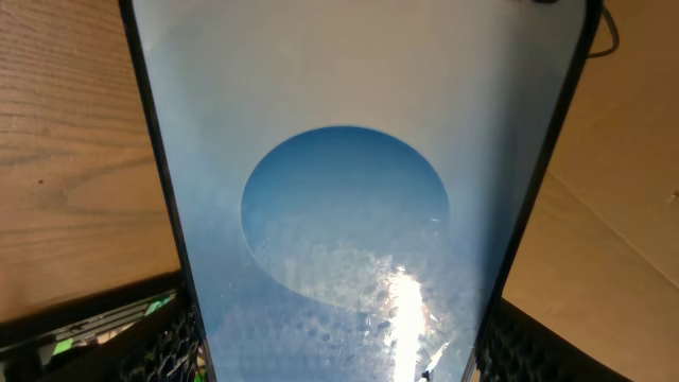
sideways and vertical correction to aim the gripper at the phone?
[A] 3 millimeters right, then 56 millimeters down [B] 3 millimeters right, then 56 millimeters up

B

